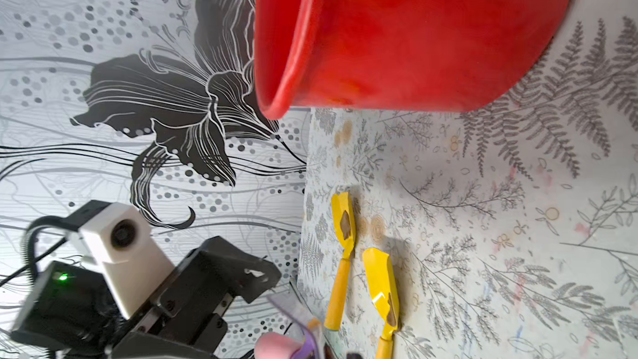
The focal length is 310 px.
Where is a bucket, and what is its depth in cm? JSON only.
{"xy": [407, 15], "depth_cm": 16.1}
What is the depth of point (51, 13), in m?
0.564
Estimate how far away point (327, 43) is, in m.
0.156
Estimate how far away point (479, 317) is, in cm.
26.1
